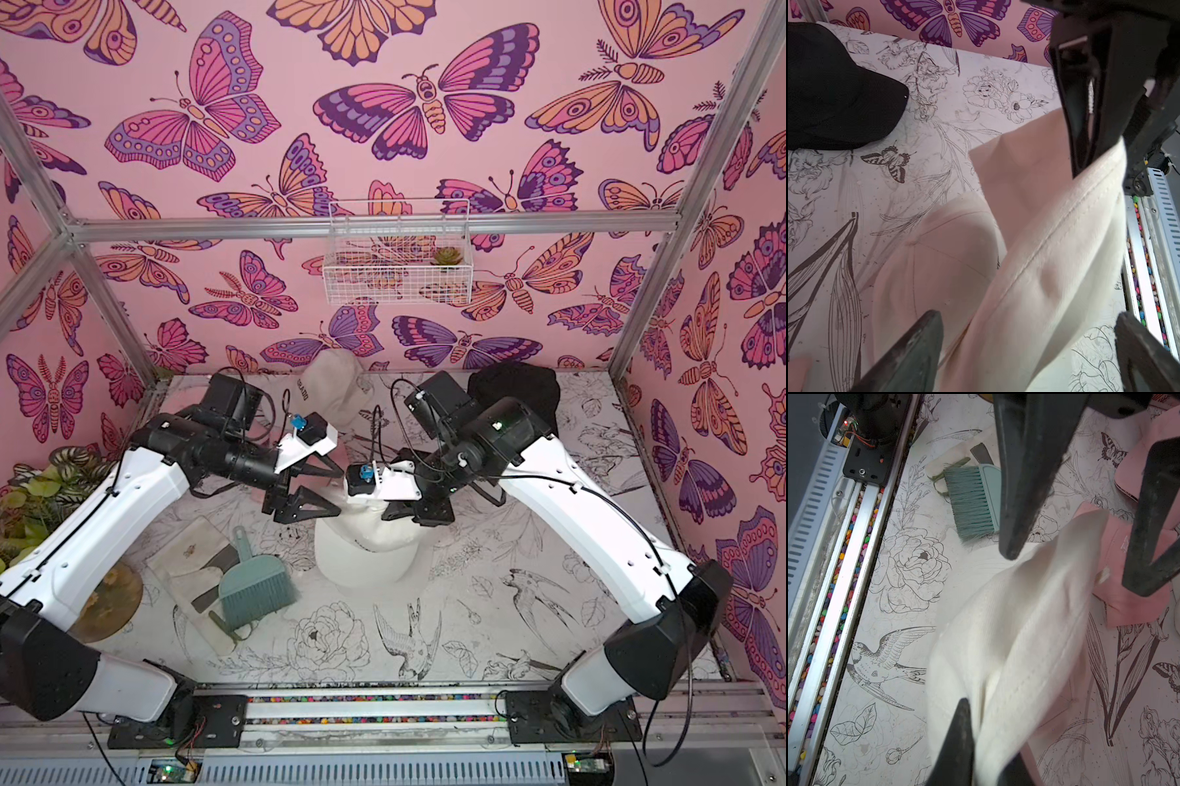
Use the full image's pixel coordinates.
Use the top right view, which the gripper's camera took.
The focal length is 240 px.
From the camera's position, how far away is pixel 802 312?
13.94 inches

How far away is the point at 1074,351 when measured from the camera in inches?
12.49

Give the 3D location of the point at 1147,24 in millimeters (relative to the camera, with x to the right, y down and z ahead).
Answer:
(55, -55, 71)

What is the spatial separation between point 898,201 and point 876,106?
177 millimetres

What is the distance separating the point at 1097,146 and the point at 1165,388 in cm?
8.1

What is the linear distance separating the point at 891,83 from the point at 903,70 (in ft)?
0.30

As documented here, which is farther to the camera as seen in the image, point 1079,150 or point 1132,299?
point 1132,299

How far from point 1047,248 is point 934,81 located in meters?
0.57

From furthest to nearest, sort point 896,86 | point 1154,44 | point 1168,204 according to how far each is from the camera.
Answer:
point 896,86
point 1168,204
point 1154,44

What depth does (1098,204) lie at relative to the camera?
0.297ft

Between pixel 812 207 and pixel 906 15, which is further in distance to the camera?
pixel 906 15

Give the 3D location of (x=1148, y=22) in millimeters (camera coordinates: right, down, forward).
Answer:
(55, -55, 71)

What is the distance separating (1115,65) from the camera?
0.08 m

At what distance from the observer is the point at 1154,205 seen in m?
0.42

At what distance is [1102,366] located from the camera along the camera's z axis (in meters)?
0.31

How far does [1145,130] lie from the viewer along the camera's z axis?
0.10 metres

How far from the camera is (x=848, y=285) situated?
1.205 ft
